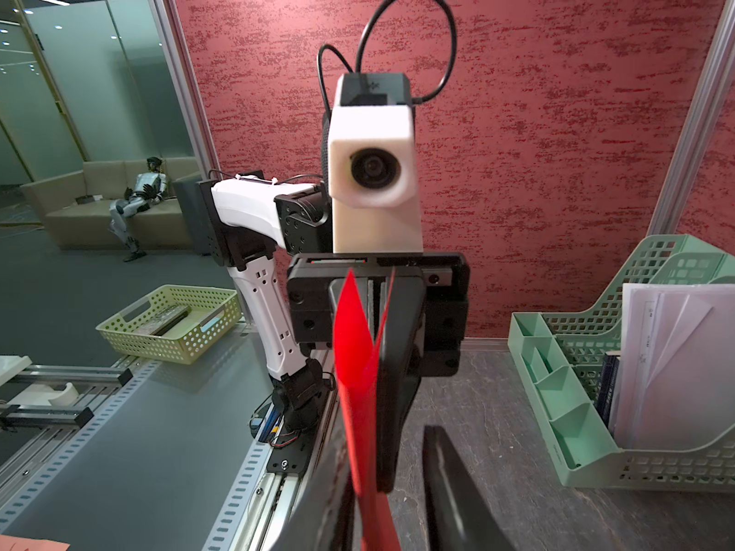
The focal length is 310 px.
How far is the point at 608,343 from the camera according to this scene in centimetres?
63.9

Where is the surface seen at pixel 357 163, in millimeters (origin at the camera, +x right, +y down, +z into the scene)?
(-3, -40, 117)

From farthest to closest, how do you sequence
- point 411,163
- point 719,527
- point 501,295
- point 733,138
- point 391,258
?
point 501,295, point 733,138, point 719,527, point 391,258, point 411,163

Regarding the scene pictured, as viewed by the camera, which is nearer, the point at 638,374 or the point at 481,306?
the point at 638,374

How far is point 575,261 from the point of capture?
0.719m

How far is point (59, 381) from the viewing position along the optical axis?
79.0 centimetres

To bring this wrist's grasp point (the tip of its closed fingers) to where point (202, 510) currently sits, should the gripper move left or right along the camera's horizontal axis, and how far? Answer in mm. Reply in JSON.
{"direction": "left", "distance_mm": 273}

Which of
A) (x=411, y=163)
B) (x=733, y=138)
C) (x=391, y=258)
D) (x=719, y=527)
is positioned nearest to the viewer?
(x=411, y=163)

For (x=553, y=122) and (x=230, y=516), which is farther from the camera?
(x=553, y=122)

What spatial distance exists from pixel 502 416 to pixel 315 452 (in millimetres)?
369

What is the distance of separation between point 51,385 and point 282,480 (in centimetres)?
66.1

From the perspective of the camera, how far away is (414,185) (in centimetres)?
12.0

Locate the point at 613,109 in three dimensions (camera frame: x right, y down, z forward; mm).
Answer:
(486, -304, 572)

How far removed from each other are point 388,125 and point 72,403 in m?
0.982

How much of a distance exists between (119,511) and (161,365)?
33.8 centimetres

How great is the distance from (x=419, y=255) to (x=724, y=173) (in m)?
0.726

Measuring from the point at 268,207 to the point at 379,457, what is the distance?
0.949ft

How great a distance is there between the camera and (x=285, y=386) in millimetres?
548

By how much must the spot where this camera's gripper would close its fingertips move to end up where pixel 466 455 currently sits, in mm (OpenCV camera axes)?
(172, 252, 452)

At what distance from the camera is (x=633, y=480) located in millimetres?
462

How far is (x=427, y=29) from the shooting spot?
0.568m

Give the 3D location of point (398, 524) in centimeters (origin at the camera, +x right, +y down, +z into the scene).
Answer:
(4.9, 35.2, 47.3)

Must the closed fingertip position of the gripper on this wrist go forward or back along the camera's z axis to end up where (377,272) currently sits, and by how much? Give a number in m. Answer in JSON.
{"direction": "forward", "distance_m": 0.064}

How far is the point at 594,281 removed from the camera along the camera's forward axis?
73.6cm

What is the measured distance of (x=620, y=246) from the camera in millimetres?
687

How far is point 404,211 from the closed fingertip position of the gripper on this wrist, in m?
0.091

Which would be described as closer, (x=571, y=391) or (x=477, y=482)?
(x=477, y=482)
